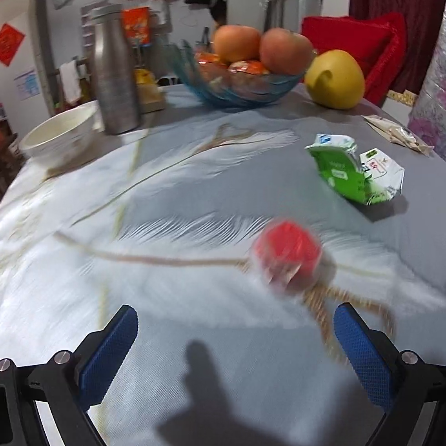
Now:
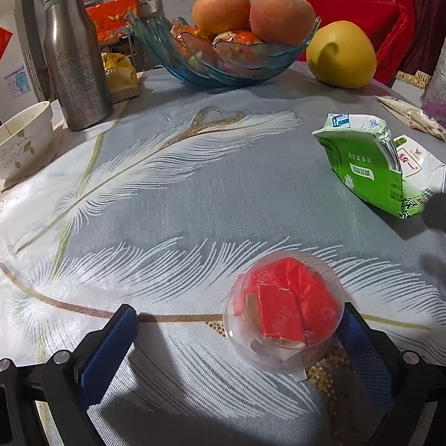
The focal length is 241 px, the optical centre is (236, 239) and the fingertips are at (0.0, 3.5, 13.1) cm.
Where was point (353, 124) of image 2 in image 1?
[333, 141]
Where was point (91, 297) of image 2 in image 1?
[149, 253]
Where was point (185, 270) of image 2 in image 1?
[219, 234]
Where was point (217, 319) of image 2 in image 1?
[242, 264]
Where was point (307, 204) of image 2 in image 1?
[301, 195]
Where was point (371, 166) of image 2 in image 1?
[345, 170]
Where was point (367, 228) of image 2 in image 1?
[343, 212]
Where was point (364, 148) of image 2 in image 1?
[340, 158]
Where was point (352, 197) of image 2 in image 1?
[333, 192]
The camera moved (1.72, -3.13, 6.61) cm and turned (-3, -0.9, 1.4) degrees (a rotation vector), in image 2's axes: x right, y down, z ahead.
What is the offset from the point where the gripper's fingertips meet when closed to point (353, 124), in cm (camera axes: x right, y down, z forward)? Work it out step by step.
Match in image 1: (333, 141)
Lens distortion: too large to triangulate
Estimated depth ≈ 12.4 cm
Right of the camera ≈ 7.2 cm
Down from the camera ≈ -7.1 cm
From the fingertips = (right, down, depth) - fingertips = (7.2, -7.1, 12.4) - (0.0, 3.5, 13.1) = (7.2, -10.6, -0.7) cm
Is that point where the fingertips would close? no
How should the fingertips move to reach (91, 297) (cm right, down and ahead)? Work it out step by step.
Match in image 1: (149, 253)
Lens distortion: too large to triangulate
Estimated depth ≈ 11.5 cm
Right of the camera ≈ -8.2 cm
Down from the camera ≈ 3.3 cm
From the fingertips = (right, down, depth) - fingertips = (-8.2, 3.3, 11.5) - (0.0, 3.5, 13.1) = (-8.2, -0.2, -1.6) cm
Is that point where the fingertips would close? no
